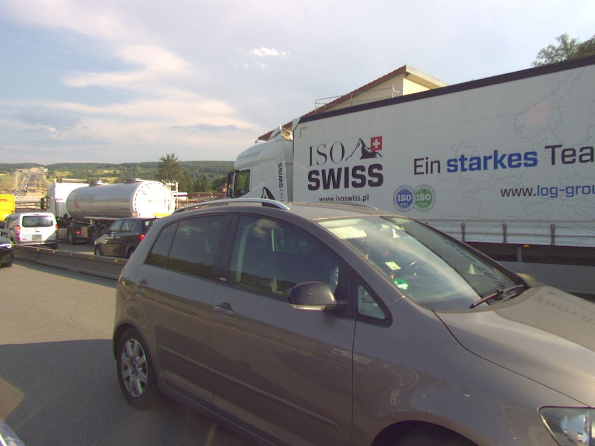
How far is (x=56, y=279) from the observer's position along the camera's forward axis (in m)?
10.8

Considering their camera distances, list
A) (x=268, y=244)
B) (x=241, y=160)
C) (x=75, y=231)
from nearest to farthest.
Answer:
(x=268, y=244), (x=241, y=160), (x=75, y=231)

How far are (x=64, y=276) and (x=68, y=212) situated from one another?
1552cm

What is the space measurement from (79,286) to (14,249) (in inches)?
366

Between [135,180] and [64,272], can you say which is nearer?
[64,272]

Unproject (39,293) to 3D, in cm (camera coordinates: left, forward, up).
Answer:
(514, 869, -136)

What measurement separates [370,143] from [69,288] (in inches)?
290

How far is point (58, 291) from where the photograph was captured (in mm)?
8775

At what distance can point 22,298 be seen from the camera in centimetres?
818

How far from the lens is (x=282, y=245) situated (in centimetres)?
326

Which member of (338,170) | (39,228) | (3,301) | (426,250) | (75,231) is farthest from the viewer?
(75,231)

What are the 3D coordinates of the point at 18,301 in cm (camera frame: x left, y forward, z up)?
(499, 781, -137)

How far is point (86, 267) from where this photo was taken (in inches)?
454

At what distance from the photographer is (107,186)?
889 inches

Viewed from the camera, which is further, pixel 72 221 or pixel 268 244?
pixel 72 221

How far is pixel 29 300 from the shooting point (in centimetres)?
799

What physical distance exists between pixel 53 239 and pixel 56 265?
8425mm

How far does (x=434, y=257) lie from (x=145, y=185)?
60.0 feet

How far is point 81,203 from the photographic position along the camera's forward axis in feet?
77.1

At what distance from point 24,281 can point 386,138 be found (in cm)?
931

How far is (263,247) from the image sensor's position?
11.5ft

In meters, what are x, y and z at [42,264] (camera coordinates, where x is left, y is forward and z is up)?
(8.20, 13.98, -1.29)

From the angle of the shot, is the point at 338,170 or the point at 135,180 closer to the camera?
the point at 338,170
